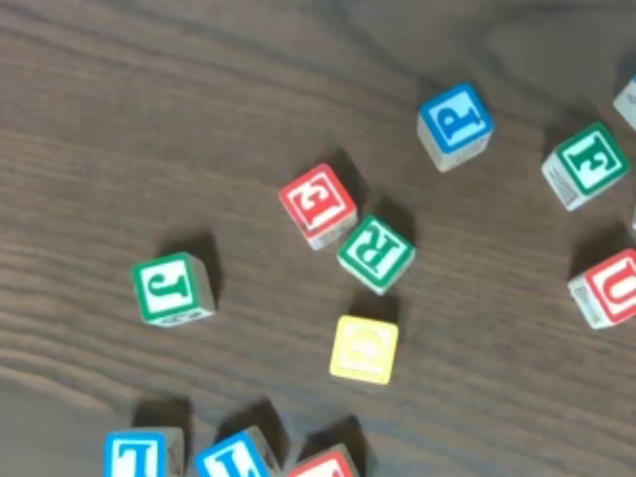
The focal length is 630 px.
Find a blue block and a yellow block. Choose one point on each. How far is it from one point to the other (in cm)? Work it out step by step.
Blue block: at (137, 462), depth ≈ 30.9 cm
Yellow block: at (364, 354), depth ≈ 31.4 cm
Offset across the image ≈ 12.5 cm
Depth offset = 31.4 − 30.9 = 0.5 cm
Total distance = √(offset across the image² + depth offset²) = √(12.5² + 0.5²) = 12.5 cm
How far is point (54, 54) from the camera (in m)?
0.354
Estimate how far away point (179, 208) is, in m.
0.348
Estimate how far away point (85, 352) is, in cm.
34.3
